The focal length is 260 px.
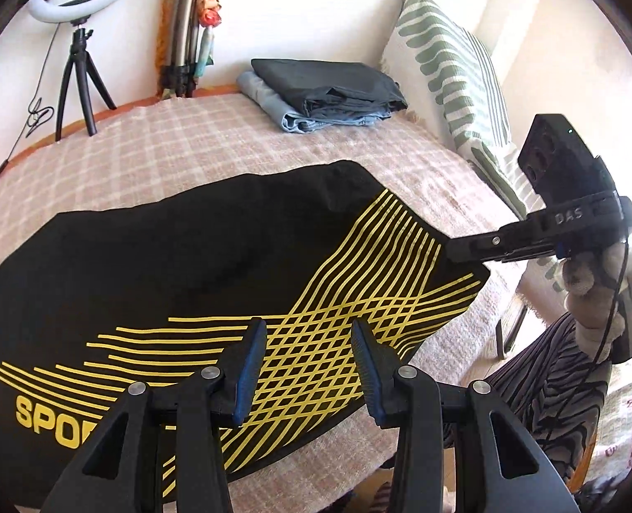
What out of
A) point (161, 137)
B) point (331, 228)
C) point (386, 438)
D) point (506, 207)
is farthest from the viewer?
point (506, 207)

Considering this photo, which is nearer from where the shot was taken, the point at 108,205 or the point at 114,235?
the point at 114,235

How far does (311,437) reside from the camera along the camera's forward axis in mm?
126

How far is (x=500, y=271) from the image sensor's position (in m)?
0.28

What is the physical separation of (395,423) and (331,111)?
397mm

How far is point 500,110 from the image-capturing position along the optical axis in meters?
0.67

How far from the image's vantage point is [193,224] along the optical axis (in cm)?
18.1

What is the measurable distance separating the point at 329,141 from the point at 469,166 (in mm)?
366

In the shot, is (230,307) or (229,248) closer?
(230,307)

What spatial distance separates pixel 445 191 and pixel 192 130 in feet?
1.28

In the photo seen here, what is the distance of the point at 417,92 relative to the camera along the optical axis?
52.6 cm

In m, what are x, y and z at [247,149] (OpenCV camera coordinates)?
(-0.084, -0.132, 0.286)

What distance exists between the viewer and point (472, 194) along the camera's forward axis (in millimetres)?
394

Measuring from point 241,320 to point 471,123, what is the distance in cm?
64.6

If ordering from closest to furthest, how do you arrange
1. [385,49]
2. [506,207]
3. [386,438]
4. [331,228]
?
[386,438] → [331,228] → [506,207] → [385,49]

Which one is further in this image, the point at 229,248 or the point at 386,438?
the point at 229,248

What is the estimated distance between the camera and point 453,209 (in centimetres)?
33.1

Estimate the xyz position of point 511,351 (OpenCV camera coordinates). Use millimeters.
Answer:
(681, 327, 644)

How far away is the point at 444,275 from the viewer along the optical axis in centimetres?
17.2

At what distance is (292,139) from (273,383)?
303 millimetres

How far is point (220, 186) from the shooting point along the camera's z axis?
0.20m

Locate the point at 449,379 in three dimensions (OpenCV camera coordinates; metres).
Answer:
(0.113, 0.103, 0.174)

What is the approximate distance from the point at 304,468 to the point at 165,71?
1.902ft
